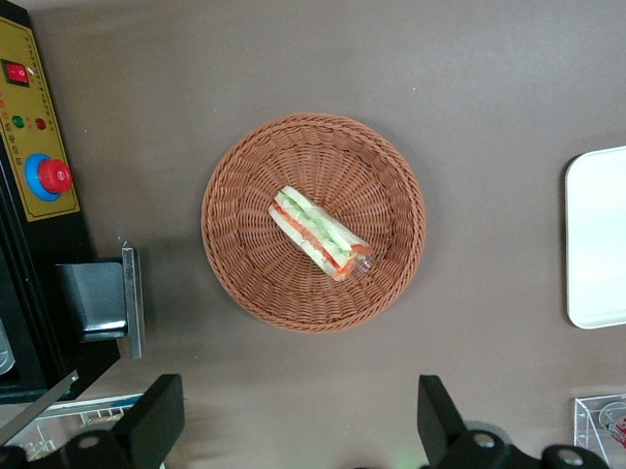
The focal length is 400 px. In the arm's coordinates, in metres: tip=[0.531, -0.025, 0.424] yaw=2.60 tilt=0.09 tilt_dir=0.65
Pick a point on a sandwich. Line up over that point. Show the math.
Sandwich: at (320, 233)
Where the gripper would land: (330, 230)
Offset right in the image ≈ -0.011 m
Offset up in the image ≈ -0.004 m
Image right, in the arm's axes = (cos(yaw), sin(yaw)) = (cos(2.60), sin(2.60)) = (-0.857, 0.516)
Image up, in the arm's axes = (-sin(yaw), cos(yaw)) = (-0.516, -0.857)
Move = offset right · image right + offset up · image up = -0.011 · (-0.857, 0.516) + (-0.004) · (-0.516, -0.857) = (0.011, -0.002) m
Goal = tip + move = (0.531, -0.025) + (0.011, -0.002) = (0.542, -0.027) m
Distance to move = √(0.011² + (-0.002)²) = 0.011 m
Lined up to begin with (within 0.02 m)? 0.011 < 0.02, so yes
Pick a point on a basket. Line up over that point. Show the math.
Basket: at (247, 280)
Where the gripper would land: (330, 230)
Offset right in the image ≈ -0.121 m
Offset up in the image ≈ -0.084 m
Image right, in the arm's axes = (cos(yaw), sin(yaw)) = (cos(2.60), sin(2.60)) = (-0.857, 0.516)
Image up, in the arm's axes = (-sin(yaw), cos(yaw)) = (-0.516, -0.857)
Move = offset right · image right + offset up · image up = -0.121 · (-0.857, 0.516) + (-0.084) · (-0.516, -0.857) = (0.147, 0.010) m
Goal = tip + move = (0.531, -0.025) + (0.147, 0.010) = (0.678, -0.015) m
Distance to move = √(0.147² + 0.010²) = 0.147 m
Lined up to begin with (within 0.02 m)? 0.147 ≥ 0.02, so no
